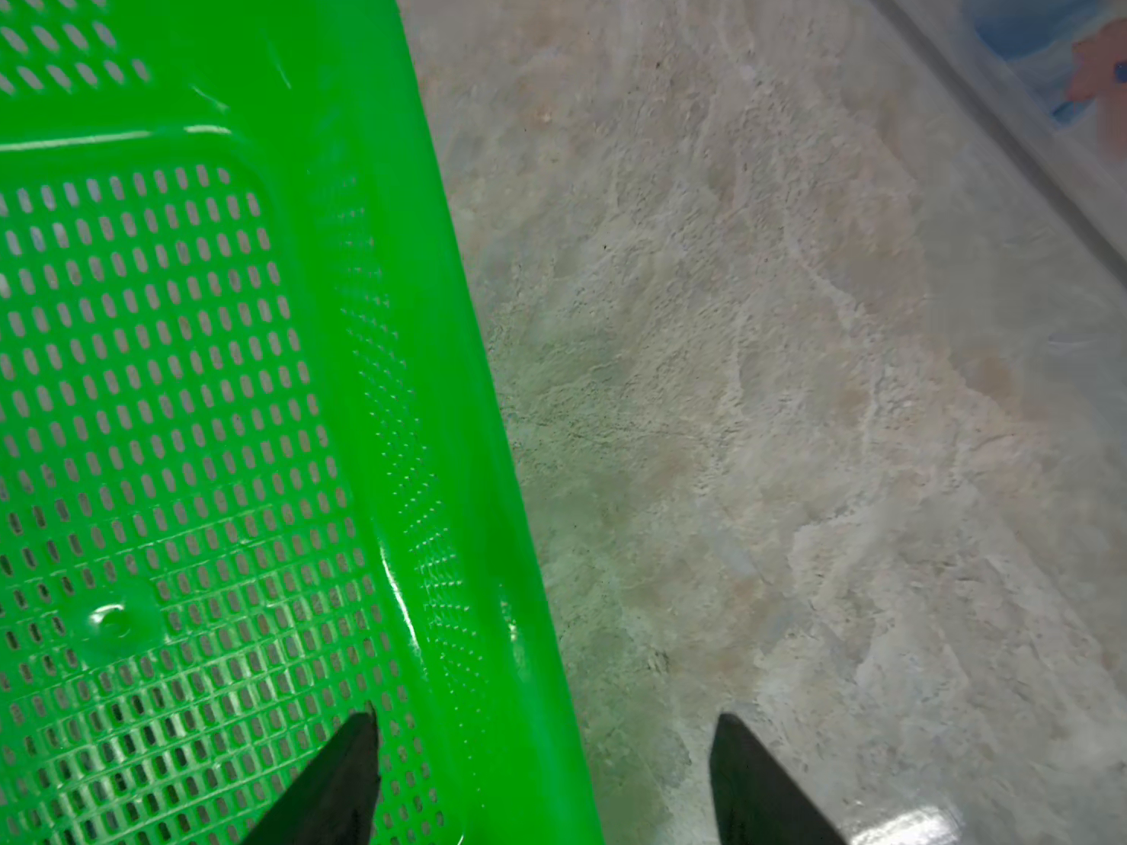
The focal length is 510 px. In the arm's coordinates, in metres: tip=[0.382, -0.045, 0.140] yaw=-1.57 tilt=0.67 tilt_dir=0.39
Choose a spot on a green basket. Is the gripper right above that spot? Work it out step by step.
Green basket: at (190, 529)
Going straight down, the gripper lands at: (642, 623)
Gap right in the image ≈ -0.154 m
Gap up in the image ≈ 0.035 m
Image right, in the arm's axes = (cos(yaw), sin(yaw)) = (cos(-1.57), sin(-1.57)) = (0.001, -1.000)
Image up, in the arm's axes = (-sin(yaw), cos(yaw)) = (1.000, 0.001)
Move = gap right × image right + gap up × image up = -0.154 × (0.001, -1.000) + 0.035 × (1.000, 0.001) = (0.035, 0.154) m
Goal = tip + move = (0.382, -0.045) + (0.035, 0.154) = (0.417, 0.109) m
Distance to move = √(0.035² + 0.154²) = 0.158 m
Lined up (within 0.02 m)? 0.158 ≥ 0.02, so no
